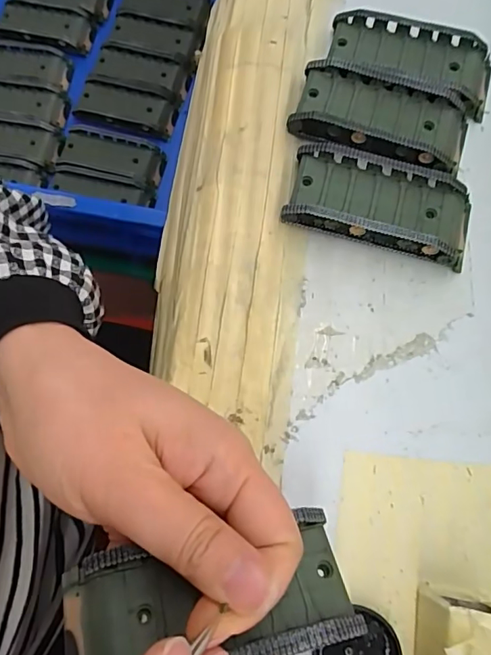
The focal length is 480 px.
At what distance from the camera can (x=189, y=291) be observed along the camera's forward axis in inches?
9.73

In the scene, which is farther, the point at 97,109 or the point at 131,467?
the point at 97,109

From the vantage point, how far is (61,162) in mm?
454

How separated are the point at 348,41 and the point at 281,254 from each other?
0.142 metres

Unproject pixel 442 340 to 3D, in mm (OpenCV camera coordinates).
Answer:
(100, 7, 250)

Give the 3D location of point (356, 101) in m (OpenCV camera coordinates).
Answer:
(0.062, -0.126, 0.271)

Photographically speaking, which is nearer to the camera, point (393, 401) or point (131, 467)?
point (131, 467)

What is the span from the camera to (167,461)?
6.23 inches

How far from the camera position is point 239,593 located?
0.471ft

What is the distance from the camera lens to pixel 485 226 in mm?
278

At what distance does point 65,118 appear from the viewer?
1.560 ft

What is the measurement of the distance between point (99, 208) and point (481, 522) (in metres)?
0.329

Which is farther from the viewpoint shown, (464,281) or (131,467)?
(464,281)

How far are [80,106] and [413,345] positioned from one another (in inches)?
15.92

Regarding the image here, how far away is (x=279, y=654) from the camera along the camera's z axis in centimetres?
15.4

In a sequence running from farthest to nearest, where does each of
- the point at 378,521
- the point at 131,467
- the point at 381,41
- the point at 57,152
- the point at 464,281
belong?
the point at 57,152 → the point at 381,41 → the point at 464,281 → the point at 378,521 → the point at 131,467

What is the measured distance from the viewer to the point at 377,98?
0.895 ft

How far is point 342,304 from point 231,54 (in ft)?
0.547

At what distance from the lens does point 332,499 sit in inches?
8.91

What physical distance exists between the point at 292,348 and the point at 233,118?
0.135 metres

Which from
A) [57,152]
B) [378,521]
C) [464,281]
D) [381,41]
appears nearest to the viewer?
[378,521]

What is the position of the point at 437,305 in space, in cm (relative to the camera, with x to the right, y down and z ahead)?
(10.0, -1.2, 25.5)

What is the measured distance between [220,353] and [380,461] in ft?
0.301
